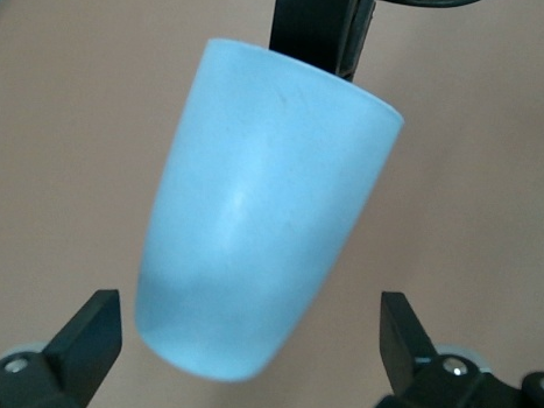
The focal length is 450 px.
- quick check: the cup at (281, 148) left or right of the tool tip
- Right.
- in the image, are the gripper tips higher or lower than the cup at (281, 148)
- Lower.
